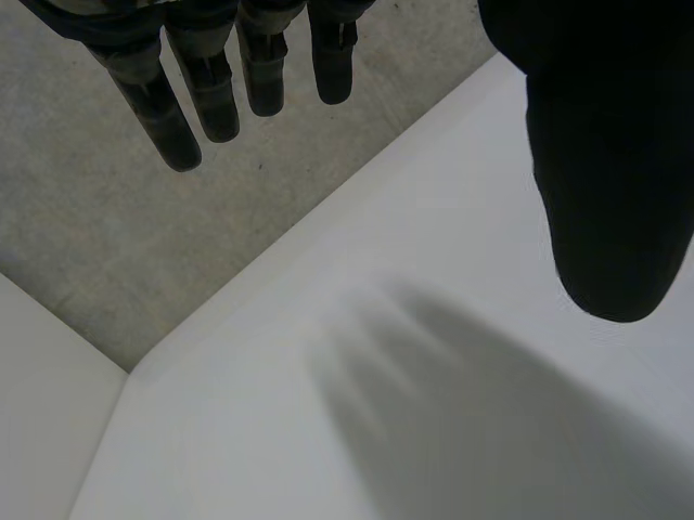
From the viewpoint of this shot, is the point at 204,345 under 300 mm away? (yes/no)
no

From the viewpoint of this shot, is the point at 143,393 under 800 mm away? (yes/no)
yes

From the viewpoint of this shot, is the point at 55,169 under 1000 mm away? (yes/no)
yes

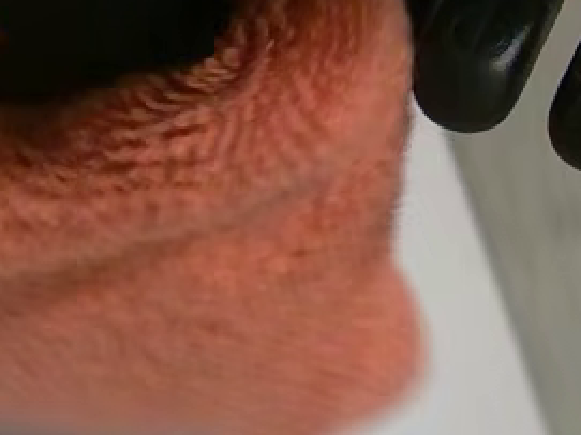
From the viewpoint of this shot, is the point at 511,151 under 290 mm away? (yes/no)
no

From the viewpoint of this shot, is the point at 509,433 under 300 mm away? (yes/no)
no

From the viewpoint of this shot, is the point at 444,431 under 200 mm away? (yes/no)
no

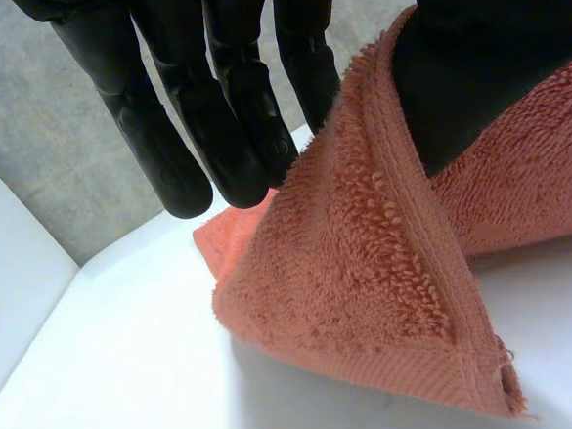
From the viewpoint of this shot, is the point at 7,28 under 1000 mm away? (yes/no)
yes

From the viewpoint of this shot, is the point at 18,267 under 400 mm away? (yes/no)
no

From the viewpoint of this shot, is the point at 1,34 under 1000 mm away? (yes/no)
yes

